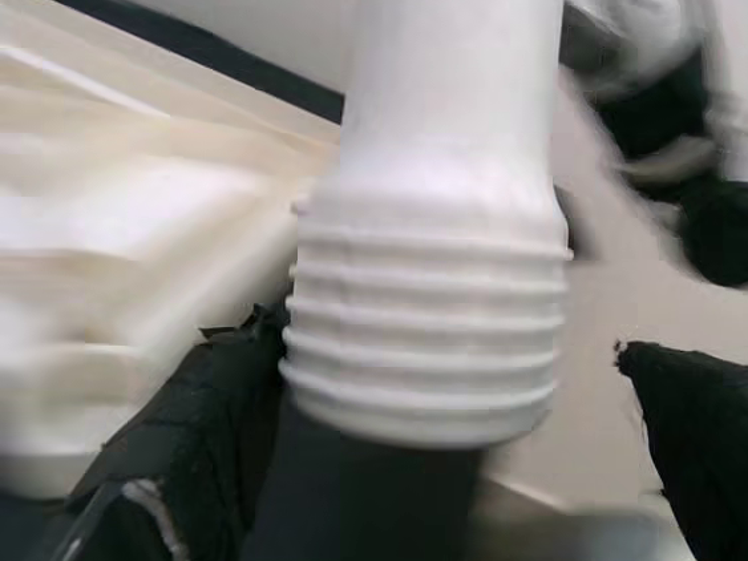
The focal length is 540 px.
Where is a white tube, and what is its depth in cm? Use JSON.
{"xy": [427, 302], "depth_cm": 7.4}
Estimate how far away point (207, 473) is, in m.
0.065
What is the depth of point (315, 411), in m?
0.077
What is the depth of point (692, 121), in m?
0.258
